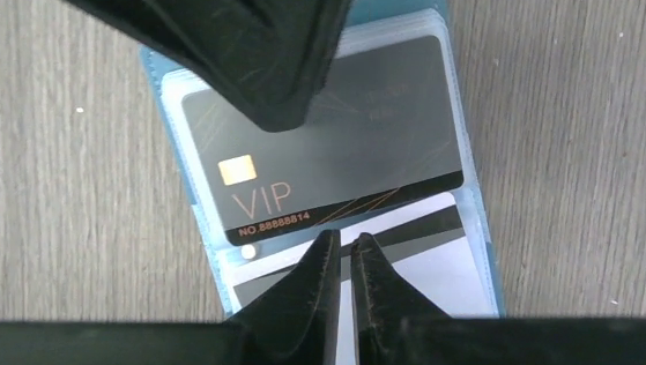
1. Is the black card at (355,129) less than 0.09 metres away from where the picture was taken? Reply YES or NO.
NO
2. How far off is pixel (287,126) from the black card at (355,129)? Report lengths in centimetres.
4.1 centimetres
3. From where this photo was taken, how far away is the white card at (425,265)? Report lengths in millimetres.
179 millimetres
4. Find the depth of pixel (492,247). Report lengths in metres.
0.191 metres
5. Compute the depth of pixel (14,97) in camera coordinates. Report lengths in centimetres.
17.7 centimetres
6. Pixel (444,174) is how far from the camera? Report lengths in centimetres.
17.0 centimetres
